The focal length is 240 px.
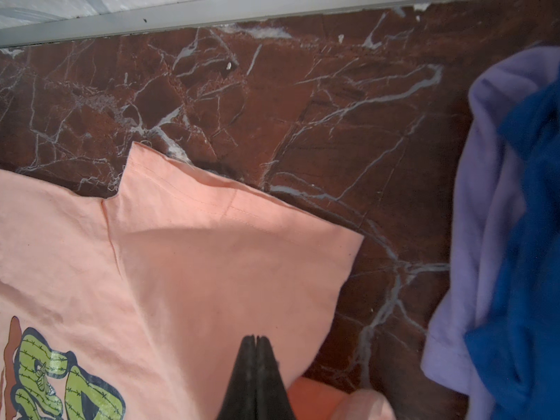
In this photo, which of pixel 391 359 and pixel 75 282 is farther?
pixel 75 282

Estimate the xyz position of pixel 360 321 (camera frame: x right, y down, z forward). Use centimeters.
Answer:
(5.0, 6.7, 15.8)

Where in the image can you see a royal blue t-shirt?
(551,218)

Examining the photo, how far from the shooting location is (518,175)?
4.91 inches

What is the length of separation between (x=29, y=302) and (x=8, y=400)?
0.12m

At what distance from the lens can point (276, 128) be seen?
0.17m

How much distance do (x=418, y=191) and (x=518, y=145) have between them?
4.4 cm

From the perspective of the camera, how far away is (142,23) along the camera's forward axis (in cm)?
21.9

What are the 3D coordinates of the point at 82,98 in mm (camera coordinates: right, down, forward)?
(-194, -103, 212)

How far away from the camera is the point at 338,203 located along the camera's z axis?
0.530ft

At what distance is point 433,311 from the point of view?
0.492 feet

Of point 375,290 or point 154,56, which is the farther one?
point 154,56

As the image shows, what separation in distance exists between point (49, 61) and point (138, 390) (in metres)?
0.32

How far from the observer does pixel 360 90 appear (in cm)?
15.9

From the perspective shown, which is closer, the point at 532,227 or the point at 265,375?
the point at 265,375

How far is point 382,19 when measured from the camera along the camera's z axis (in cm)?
15.6

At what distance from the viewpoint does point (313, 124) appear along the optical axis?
165 millimetres

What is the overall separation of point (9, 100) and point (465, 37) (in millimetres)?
425
